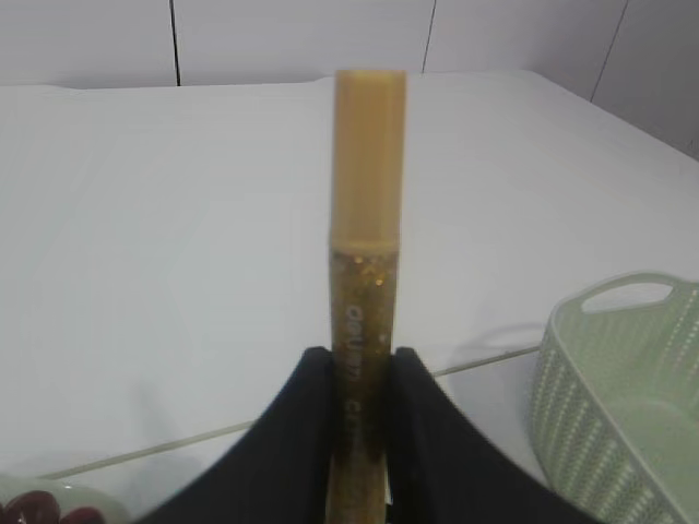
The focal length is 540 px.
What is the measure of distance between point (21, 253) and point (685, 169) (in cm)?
74.2

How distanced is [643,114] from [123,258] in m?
1.074

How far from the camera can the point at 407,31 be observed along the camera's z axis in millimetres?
844

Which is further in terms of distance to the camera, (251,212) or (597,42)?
(597,42)

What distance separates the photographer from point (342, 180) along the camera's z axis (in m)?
0.098

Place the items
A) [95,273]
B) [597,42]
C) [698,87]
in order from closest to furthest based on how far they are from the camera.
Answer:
[95,273] → [597,42] → [698,87]

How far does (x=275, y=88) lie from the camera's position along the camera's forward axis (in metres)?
0.784

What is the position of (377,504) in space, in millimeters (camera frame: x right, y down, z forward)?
(6, 58, 121)

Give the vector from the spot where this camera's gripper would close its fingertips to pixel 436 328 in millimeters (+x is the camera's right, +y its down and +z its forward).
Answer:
(64, 33, 293)

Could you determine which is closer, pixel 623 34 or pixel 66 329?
pixel 66 329

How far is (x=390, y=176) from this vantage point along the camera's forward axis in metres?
0.097

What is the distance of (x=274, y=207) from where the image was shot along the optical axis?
1.735 ft

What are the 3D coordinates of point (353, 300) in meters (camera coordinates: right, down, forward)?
(0.001, 0.011, 0.104)

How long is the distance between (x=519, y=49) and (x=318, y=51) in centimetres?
36.3

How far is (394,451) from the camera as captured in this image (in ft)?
0.332

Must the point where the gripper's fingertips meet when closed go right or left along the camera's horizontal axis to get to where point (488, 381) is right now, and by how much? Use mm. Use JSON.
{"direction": "right", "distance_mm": 94}

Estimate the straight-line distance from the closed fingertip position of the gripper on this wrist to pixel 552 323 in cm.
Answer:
20.0

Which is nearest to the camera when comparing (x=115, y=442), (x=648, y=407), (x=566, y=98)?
(x=115, y=442)

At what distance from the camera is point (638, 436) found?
34.9 centimetres

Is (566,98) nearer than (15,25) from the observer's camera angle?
No

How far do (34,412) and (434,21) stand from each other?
76.3cm

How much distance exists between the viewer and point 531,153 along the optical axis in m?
0.688

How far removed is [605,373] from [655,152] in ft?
1.606

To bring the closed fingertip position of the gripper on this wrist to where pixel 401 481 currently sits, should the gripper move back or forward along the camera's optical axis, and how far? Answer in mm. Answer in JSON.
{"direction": "back", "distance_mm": 25}

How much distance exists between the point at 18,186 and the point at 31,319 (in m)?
0.196

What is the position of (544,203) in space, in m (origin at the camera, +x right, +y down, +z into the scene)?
(0.211, -0.044, 0.586)

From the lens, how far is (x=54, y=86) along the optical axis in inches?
28.16
